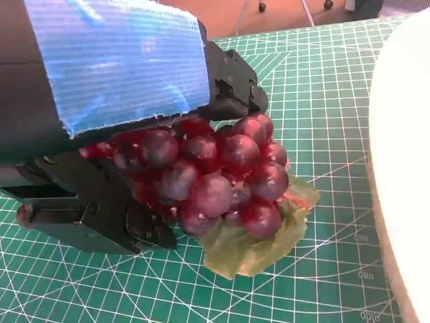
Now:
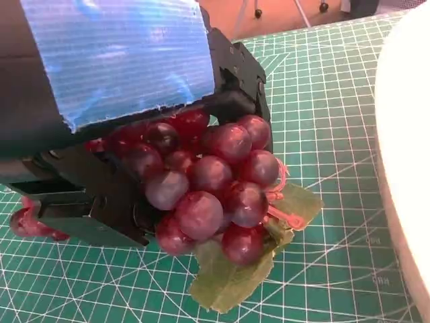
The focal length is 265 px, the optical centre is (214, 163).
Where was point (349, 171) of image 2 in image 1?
[343, 171]
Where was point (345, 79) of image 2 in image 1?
[343, 81]
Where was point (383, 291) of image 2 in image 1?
[367, 285]
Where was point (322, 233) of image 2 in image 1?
[314, 229]
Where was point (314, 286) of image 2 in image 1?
[303, 278]
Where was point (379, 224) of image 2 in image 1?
[368, 223]
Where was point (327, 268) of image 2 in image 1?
[316, 262]
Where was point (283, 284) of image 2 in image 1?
[273, 275]
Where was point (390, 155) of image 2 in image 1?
[379, 158]
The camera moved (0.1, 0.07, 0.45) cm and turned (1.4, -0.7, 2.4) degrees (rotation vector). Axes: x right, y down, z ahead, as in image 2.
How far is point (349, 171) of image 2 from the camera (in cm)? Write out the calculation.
Match in image 1: (343, 171)
Lens distortion: small
Corrected for the turn = (343, 171) rotated by (-1.4, 0.7, -2.4) degrees = (347, 172)
Parallax in x = 347 − 349 = -2 px, too small to triangulate
Estimated depth ≈ 14.7 cm
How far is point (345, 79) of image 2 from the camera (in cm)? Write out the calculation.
Match in image 1: (343, 81)
Lens distortion: small
Corrected for the turn = (343, 81) rotated by (-1.4, 0.7, -2.4) degrees = (343, 82)
Parallax in y = 82 − 79 = 3 px, too small to triangulate
Estimated depth ≈ 20.1 cm
